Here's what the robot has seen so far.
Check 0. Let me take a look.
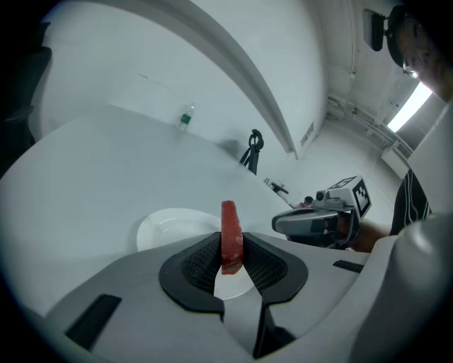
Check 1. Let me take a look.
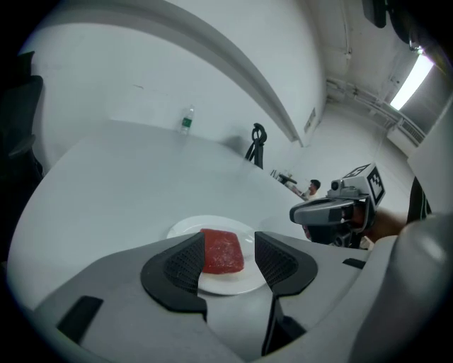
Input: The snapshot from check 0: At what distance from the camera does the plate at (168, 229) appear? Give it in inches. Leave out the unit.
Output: 4.8
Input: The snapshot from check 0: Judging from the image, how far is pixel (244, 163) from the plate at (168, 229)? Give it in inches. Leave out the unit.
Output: 34.3
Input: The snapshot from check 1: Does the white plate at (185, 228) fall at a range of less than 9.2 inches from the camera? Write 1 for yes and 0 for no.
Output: 1
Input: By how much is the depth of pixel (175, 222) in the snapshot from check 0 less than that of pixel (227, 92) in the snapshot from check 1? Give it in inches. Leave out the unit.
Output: 24.7
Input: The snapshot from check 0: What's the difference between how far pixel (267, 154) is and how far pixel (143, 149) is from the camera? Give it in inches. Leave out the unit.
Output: 59.7
